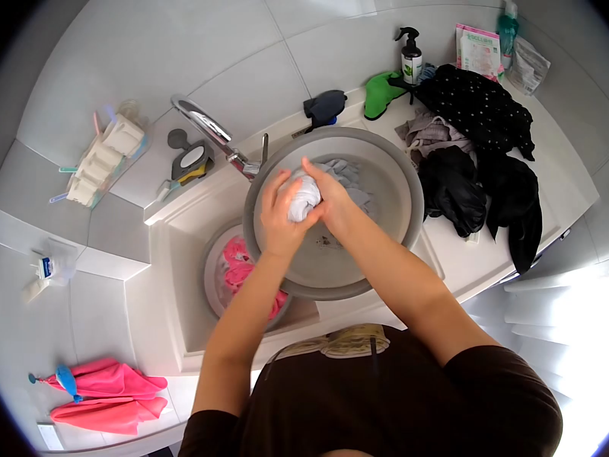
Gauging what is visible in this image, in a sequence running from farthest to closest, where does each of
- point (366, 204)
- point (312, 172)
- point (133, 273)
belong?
point (133, 273)
point (366, 204)
point (312, 172)

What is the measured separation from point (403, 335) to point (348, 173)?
1.268 feet

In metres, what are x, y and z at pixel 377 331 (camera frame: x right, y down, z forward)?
(0.086, 0.124, 0.251)

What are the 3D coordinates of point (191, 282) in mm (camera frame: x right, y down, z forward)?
(-386, 183, 715)

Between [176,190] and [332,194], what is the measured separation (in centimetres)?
64.6

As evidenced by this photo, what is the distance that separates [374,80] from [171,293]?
0.92 meters

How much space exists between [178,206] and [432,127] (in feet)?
2.74

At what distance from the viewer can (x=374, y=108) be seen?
1.914ft

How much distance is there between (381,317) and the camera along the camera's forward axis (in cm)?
44.3

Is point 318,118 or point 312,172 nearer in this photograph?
point 312,172

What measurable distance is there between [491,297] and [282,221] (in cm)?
143.7

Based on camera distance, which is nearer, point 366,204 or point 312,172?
point 312,172

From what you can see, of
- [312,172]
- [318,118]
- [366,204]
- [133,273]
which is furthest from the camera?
[133,273]

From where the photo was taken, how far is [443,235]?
0.45 meters

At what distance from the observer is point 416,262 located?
303 millimetres

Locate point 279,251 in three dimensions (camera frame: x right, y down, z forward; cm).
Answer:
(-4.0, 3.7, 38.0)

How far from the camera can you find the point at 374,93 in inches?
22.31

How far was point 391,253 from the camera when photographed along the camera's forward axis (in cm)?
31.5

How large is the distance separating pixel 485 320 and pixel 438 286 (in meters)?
1.50

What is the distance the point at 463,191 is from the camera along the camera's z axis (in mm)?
386

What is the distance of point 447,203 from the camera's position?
40.9 centimetres

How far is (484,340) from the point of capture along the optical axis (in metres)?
0.18
